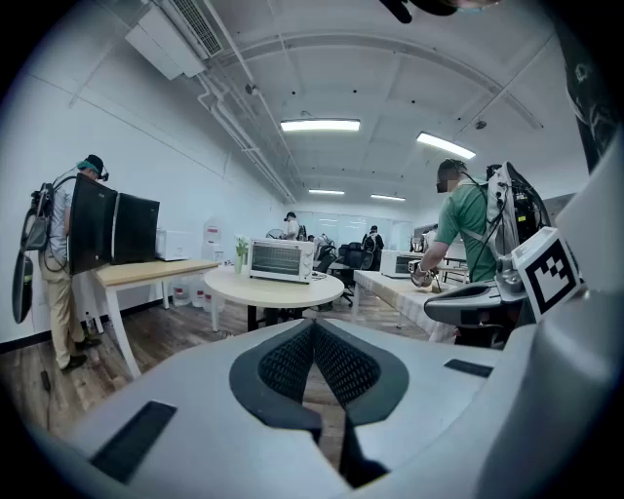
Prompt: The point at (284, 199): less than 10 metres from camera? Return JSON.
Response: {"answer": true}

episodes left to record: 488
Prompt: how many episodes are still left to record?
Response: there are 488 episodes left to record.

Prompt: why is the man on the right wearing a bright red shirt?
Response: his shirt is green, not red

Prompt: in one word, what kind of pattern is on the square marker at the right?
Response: checkered

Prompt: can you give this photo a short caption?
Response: people wearing backpack gear work at tables in a bright room, seen from a gripper's camera.

Prompt: Does the camera see the point at (367, 116) from a shorter distance than the toaster oven near (282, 261)? Return JSON.
Response: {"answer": false}

Prompt: How much deeper does the point at (399, 137) sit in the image than the point at (218, 218) in metres? Return JSON.
Response: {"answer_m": 0.51}

Prompt: What is the distance between the camera and the point at (396, 167) in metres? Return JSON.
Response: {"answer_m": 4.80}

